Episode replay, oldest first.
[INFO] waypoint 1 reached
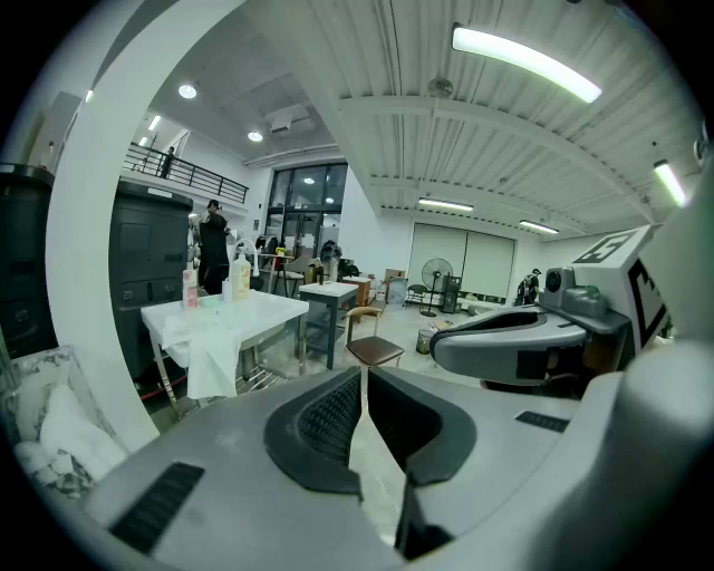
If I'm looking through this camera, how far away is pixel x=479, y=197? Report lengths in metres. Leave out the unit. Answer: 2.80
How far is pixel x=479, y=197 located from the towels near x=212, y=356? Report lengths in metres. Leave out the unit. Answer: 4.23
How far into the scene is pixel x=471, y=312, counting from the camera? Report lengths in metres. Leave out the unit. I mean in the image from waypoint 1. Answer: 4.27
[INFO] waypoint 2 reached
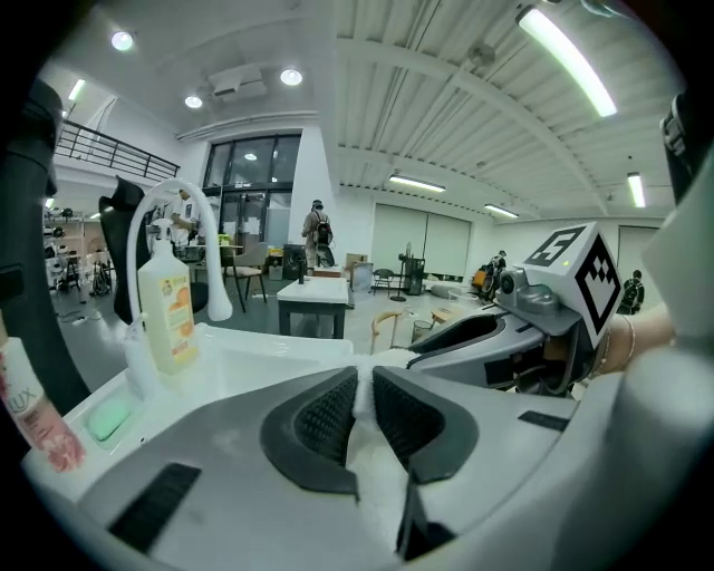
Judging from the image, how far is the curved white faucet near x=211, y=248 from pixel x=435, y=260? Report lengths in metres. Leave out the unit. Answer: 5.78
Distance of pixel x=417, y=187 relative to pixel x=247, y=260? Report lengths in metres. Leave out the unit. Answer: 4.29
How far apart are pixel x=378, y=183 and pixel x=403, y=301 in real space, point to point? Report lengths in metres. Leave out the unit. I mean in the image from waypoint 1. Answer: 3.03
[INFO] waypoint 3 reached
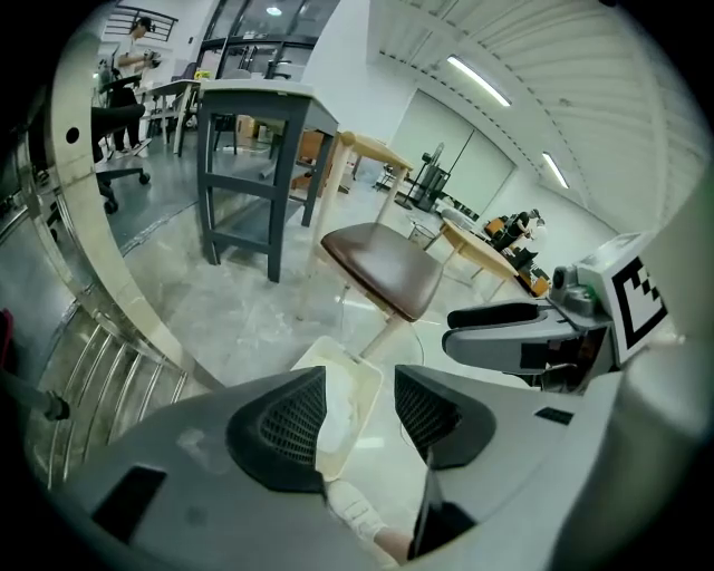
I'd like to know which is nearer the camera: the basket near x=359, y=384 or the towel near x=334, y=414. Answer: towel
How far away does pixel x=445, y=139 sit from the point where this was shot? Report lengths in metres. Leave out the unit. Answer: 3.07
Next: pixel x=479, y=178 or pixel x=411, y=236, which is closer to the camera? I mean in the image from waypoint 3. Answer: pixel x=411, y=236
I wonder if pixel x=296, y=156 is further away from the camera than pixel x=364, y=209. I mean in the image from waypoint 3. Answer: No.
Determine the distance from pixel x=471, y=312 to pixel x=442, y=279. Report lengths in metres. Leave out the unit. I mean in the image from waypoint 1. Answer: 1.32
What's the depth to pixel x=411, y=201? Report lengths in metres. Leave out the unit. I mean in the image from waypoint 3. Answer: 3.75
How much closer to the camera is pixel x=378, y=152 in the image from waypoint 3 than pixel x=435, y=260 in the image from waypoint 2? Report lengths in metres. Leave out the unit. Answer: 4.82
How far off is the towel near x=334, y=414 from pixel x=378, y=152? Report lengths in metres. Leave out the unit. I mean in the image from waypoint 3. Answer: 0.82
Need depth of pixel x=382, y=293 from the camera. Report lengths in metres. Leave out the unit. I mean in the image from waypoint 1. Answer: 4.69
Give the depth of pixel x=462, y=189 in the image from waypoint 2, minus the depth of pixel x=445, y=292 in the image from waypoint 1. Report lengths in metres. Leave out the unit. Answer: -0.98
